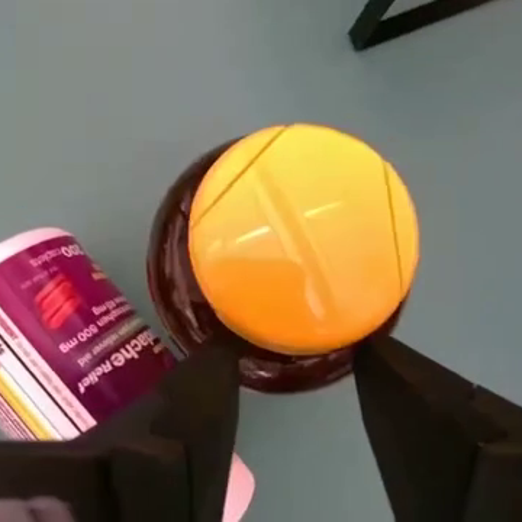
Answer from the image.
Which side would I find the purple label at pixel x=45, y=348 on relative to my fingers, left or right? left
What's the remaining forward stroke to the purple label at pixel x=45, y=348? 38 mm
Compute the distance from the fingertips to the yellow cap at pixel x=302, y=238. 33 mm
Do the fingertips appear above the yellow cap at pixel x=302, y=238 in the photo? no
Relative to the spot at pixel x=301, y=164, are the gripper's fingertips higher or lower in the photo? lower
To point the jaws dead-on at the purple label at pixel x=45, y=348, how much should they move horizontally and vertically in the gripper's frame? 78 mm left; 25 mm down
